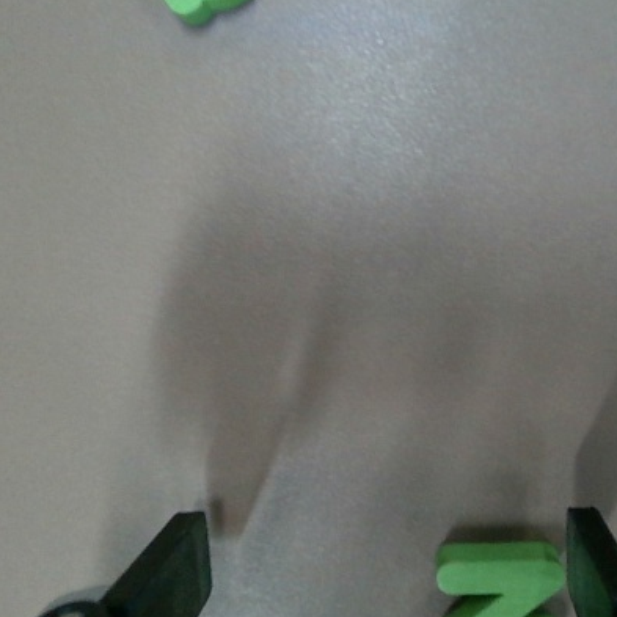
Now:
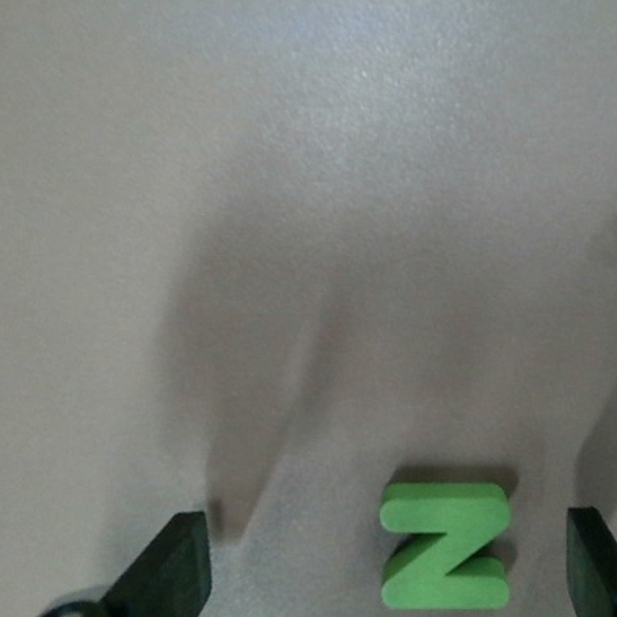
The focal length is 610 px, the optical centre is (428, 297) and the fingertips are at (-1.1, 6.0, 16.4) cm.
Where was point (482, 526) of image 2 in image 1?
[537, 587]
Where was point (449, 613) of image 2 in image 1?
out of view
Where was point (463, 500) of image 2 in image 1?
[518, 561]
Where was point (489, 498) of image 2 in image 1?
[542, 559]
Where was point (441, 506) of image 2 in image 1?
[497, 568]
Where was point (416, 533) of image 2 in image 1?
[472, 594]
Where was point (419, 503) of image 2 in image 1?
[475, 565]
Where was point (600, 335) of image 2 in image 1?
out of view
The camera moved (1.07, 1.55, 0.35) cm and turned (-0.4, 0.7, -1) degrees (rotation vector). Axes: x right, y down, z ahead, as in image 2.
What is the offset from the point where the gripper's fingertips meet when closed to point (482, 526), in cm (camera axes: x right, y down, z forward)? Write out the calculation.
Same point in image 1: (537, 587)
Lens distortion: small
Without the rotation = (537, 587) rotated by (0.4, -0.7, 1) degrees = (524, 583)
Shift in y = 583 - 526 = 57 px
Pixels from centre = 583 - 297 = 286 px
Depth = (focal length * move down - pixels from centre * move ahead) / shift = (610 * 1.55 - 286 * 0.35) / 57 = (945.5 - 100.1) / 57 = 845.4 / 57 = 14.8 cm
Right of the camera = (x - centre x) * depth / focal length = (482 - 428) * 14.8 / 610 = 1.3 cm
Down from the camera = (y - centre y) * depth / focal length = (526 - 297) * 14.8 / 610 = 5.6 cm
Offset = (right, down, depth) - fingertips = (1.3, 5.6, 14.8) - (-1.1, 6.0, 16.4) = (2.4, -0.4, -1.6) cm
Between the fingers? maybe
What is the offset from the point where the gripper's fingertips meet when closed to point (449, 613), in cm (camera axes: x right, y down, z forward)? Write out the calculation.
Same point in image 1: out of view, so can't triangulate
Estimated depth ≈ 15.7 cm
Right of the camera = (x - centre x) * depth / focal length = (449 - 428) * 15.7 / 610 = 0.5 cm
Down from the camera = (y - centre y) * depth / focal length = (613 - 297) * 15.7 / 610 = 8.1 cm
Offset = (right, down, depth) - fingertips = (0.5, 8.1, 15.7) - (-1.1, 6.0, 16.4) = (1.6, 2.1, -0.7) cm
Between the fingers? no
